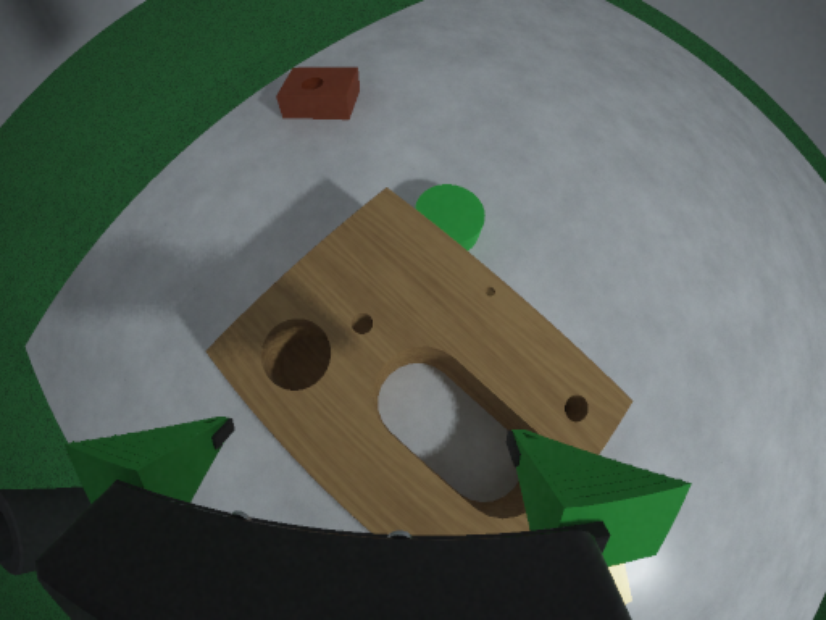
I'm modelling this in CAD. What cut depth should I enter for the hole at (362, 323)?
0.011 m.
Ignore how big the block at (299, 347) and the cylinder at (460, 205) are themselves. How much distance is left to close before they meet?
0.005 m.
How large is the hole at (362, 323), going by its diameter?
0.012 m.
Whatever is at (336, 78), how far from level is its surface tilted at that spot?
0°.
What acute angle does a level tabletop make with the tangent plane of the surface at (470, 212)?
0°.
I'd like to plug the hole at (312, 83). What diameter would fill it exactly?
0.021 m.
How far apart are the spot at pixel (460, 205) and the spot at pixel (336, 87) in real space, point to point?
0.163 m.
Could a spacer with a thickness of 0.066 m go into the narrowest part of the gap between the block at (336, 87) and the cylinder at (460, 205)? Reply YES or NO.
YES.
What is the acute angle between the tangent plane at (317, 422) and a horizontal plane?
0°.
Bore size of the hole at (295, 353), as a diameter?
0.039 m.
